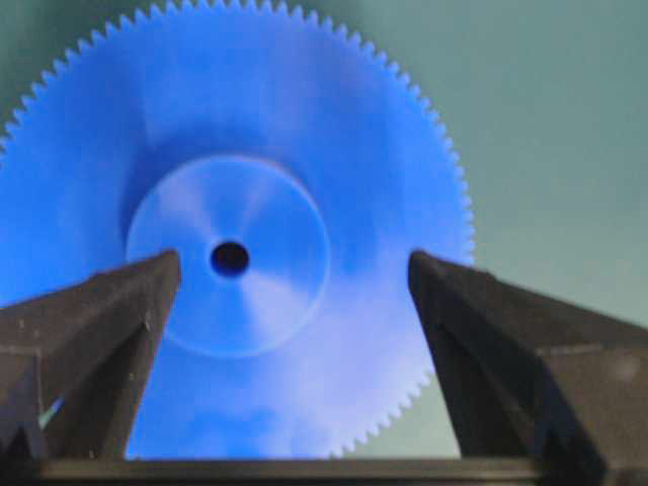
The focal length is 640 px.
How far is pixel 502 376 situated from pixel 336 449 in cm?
11.5

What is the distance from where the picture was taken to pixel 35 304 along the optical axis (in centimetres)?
10.5

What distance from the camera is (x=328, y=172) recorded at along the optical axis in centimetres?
18.7

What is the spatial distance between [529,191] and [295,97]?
8.2cm

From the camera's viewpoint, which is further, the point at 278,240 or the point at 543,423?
the point at 278,240

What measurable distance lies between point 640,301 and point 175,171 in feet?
0.514

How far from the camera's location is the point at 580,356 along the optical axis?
3.33 inches

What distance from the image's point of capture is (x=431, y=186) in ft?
0.627

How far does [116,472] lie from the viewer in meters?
0.073

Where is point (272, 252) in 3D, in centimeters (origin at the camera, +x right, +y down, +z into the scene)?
(-1.1, 0.4, 18.5)

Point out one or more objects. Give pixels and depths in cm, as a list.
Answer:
- raised hub [228, 258]: 19.2 cm
- large gear [305, 152]: 18.6 cm

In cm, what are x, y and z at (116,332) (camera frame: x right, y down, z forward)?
(-3.5, 1.7, 11.4)

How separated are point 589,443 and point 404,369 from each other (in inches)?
5.05

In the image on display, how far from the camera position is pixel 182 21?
0.178 metres

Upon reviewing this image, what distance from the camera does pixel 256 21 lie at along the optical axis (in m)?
0.180

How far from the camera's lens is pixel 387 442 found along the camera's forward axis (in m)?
0.213

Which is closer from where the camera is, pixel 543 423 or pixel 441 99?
pixel 543 423

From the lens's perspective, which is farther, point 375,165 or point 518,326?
point 375,165
